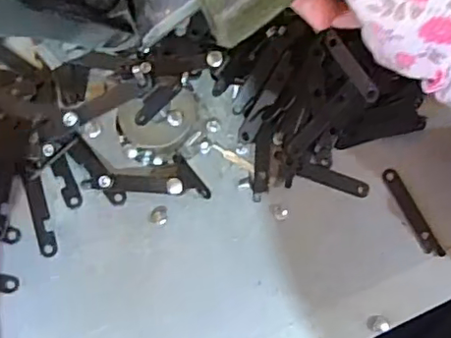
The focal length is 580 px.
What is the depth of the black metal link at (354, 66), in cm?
30.9
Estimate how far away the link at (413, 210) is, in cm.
31.5
